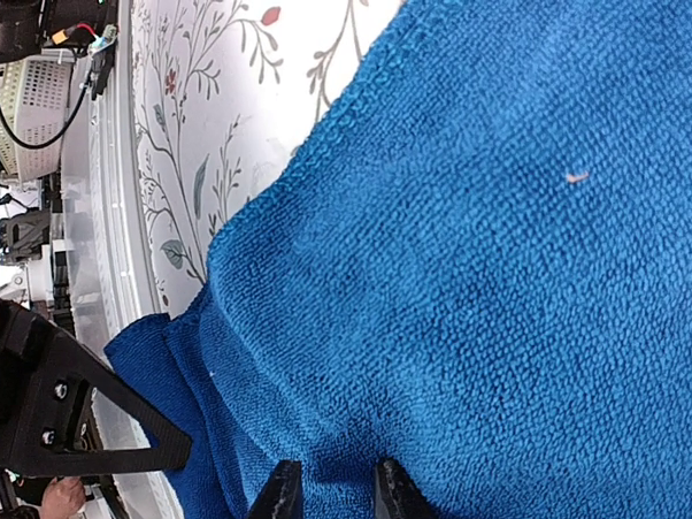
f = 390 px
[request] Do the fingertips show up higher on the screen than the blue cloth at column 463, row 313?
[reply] no
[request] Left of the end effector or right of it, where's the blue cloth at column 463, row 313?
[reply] right
